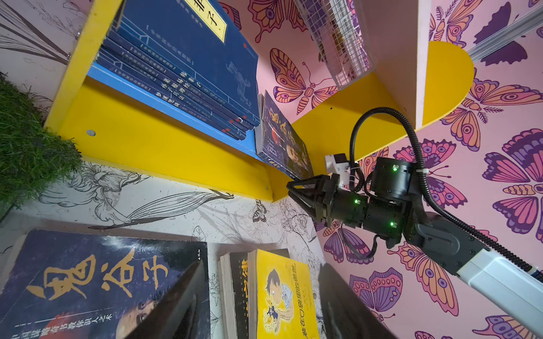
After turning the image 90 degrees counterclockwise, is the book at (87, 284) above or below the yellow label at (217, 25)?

below

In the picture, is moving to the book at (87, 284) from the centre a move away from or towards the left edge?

towards

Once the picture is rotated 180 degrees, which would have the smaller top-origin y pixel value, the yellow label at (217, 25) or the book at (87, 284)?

the book

